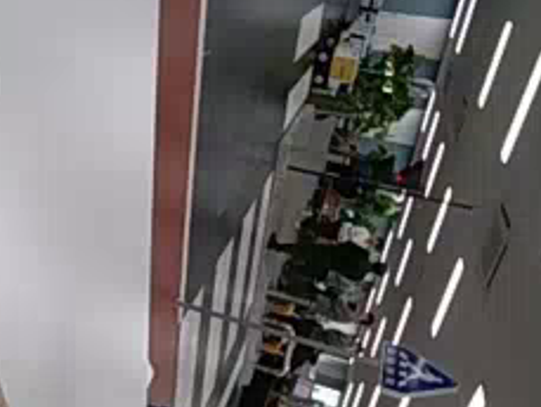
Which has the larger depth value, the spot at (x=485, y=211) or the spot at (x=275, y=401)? The spot at (x=275, y=401).
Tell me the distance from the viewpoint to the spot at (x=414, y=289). 8.38 m.
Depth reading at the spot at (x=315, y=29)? 7.22 m.
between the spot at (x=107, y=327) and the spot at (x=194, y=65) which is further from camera The spot at (x=194, y=65).
